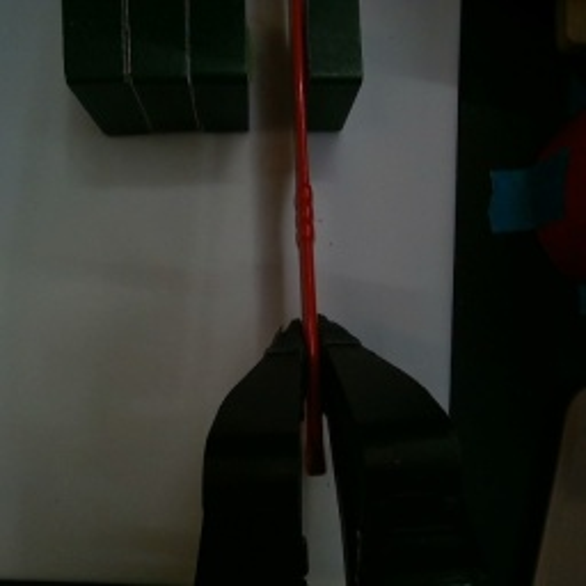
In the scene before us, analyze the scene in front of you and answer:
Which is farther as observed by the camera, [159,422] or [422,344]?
[422,344]

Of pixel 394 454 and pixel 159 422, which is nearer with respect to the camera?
pixel 394 454

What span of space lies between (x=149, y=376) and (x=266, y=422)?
107mm

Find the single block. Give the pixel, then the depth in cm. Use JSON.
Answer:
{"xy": [333, 58], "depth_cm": 14.8}

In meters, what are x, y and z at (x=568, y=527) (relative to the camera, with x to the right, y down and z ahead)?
(0.144, 0.092, 0.188)

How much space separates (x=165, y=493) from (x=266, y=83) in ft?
0.514

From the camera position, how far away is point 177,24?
135 millimetres

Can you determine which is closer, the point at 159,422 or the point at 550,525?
the point at 159,422

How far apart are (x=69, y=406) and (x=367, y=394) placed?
0.143m

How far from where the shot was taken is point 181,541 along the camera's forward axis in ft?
0.533

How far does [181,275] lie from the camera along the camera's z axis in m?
0.171

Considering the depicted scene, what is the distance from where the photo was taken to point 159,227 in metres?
0.171

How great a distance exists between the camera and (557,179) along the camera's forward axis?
18.4 centimetres

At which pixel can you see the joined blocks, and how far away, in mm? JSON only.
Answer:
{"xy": [156, 58], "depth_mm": 134}

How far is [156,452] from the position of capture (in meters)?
0.164

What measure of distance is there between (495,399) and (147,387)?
0.583 ft

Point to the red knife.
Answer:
(298,184)

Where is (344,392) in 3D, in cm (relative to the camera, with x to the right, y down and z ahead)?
(1.2, 1.8, 8.8)

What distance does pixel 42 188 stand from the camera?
0.166m

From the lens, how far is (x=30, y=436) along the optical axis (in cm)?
15.9
